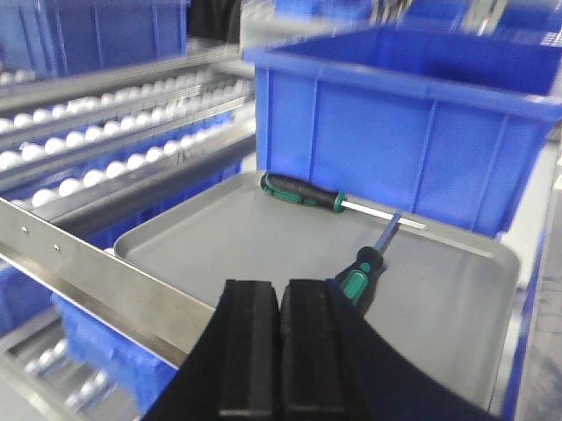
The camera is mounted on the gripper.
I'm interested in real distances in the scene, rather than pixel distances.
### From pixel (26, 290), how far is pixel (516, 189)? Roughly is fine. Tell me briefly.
Around 103 cm, point to point.

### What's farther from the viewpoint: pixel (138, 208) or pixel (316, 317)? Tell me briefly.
Pixel (138, 208) is farther.

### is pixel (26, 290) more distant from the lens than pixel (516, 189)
Yes.

